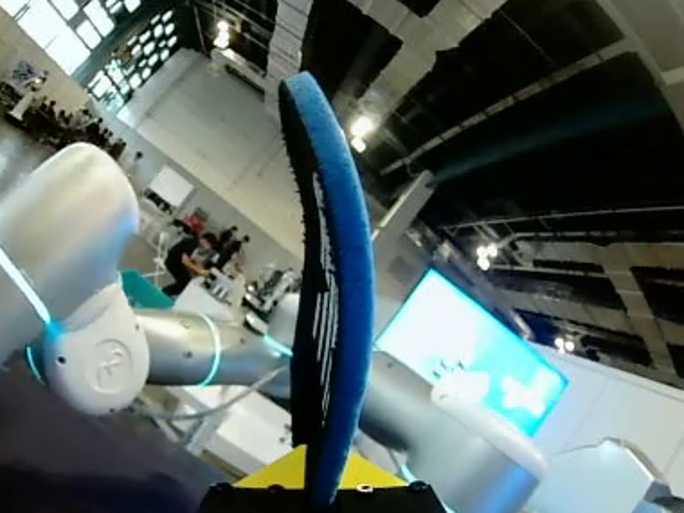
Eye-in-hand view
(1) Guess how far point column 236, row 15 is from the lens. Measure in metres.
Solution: 6.95 m
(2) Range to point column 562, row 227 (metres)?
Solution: 6.02 m
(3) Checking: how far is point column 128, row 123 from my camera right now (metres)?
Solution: 7.63 m
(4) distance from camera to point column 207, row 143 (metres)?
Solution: 7.89 m
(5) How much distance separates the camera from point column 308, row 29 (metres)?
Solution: 6.14 m
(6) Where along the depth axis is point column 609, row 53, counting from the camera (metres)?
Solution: 3.22 m
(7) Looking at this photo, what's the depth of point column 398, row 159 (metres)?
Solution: 8.09 m
